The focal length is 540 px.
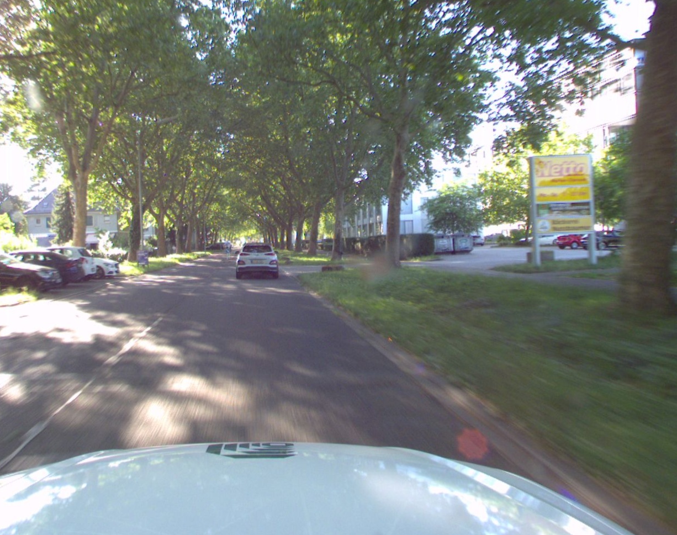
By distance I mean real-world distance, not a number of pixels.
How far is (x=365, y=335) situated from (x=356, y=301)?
8.90 ft

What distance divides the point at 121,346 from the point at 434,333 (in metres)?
4.69

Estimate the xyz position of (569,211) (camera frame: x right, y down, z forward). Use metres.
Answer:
(9.28, -2.39, 24.39)

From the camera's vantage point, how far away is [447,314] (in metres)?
10.7

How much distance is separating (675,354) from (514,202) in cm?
5329

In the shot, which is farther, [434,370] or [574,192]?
[574,192]

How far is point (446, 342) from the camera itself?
7383 mm

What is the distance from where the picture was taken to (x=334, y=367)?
6695mm

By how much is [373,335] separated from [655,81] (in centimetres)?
600

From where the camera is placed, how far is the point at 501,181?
5868cm

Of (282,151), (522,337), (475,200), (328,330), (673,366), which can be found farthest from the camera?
(475,200)

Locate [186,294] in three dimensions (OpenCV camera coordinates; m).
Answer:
(-4.73, 0.81, 15.85)

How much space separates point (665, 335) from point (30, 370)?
8.36 metres

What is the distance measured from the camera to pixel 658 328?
8.33 metres

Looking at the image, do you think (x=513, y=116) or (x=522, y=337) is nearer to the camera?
(x=522, y=337)

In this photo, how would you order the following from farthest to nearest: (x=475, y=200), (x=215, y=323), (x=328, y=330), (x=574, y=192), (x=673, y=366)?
(x=475, y=200) → (x=574, y=192) → (x=215, y=323) → (x=328, y=330) → (x=673, y=366)

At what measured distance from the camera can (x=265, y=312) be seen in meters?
11.7

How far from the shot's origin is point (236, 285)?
62.1 ft

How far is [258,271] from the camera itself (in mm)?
22071

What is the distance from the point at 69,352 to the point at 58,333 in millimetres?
1830

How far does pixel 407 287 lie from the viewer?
14610 millimetres

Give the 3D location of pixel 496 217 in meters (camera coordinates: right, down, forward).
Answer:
(16.88, -5.72, 64.10)
